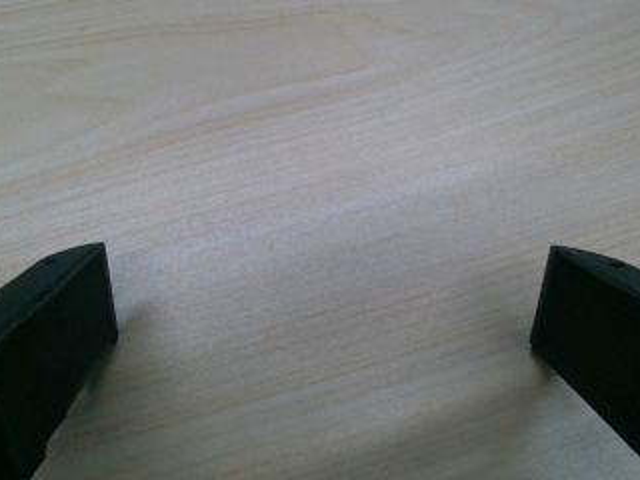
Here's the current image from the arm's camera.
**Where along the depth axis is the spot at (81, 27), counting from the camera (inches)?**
roughly 5 in

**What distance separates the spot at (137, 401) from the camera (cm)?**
roughly 9 cm

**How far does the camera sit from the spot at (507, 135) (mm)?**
roughly 126 mm

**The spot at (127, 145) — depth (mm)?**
roughly 116 mm

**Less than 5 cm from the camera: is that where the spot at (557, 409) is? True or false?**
false

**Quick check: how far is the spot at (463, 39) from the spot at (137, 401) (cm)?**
roughly 14 cm

